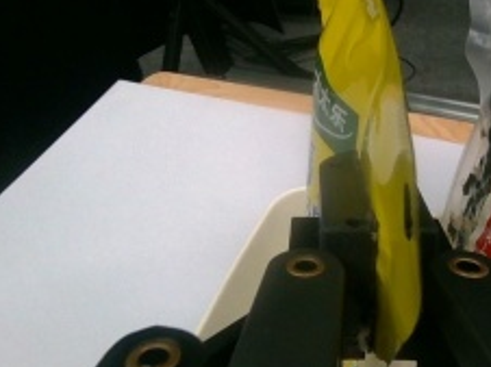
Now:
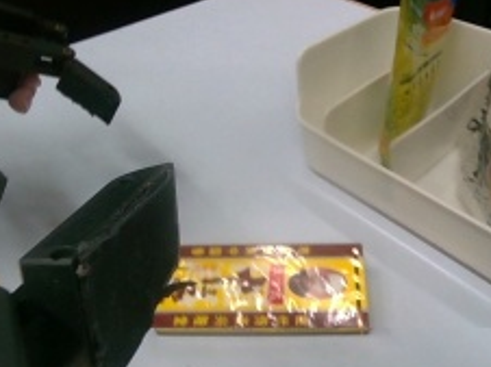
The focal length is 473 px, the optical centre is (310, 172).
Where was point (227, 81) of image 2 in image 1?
[111, 298]
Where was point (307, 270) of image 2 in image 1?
out of view
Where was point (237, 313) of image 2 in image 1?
out of view
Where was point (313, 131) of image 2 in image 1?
out of view
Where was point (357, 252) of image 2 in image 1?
out of view
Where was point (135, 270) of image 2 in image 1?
on the gripper
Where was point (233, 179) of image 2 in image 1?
out of view
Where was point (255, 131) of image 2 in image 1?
out of view
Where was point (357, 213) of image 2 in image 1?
out of view
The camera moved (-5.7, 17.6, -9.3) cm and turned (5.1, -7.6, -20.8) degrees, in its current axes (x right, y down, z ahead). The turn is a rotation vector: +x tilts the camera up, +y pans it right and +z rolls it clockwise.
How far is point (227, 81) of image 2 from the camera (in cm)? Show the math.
In image 1: (111, 298)
Lens distortion: small
Without the rotation = (111, 298) rotated by (-5.1, 7.6, 20.8) degrees = (139, 269)
Shift in y = 269 - 81 = 188 px
Pixels from centre = 269 - 172 = 97 px
Depth = (focal length · move down - pixels from centre · move ahead) / shift = (473 · 17.6 - 97 · (-9.3)) / 188 = (8324.8 - (-902.1)) / 188 = 9226.9 / 188 = 49.1 cm
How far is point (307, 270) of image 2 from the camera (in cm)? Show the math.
In image 1: out of view, so can't triangulate
Depth by eye ≈ 27.4 cm
